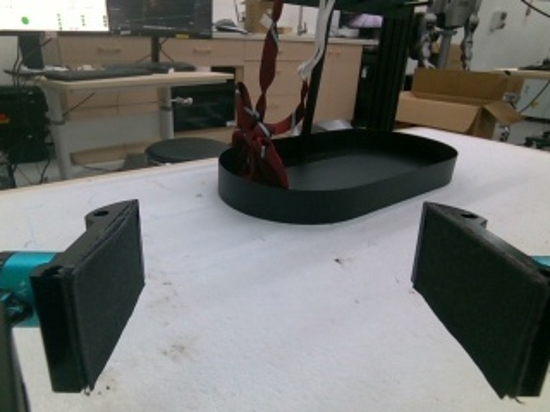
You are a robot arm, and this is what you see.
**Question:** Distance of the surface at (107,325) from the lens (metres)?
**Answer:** 0.07

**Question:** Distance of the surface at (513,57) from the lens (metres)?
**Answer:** 3.96

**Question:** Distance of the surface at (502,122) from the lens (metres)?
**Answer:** 1.93

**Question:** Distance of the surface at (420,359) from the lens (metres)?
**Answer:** 0.18

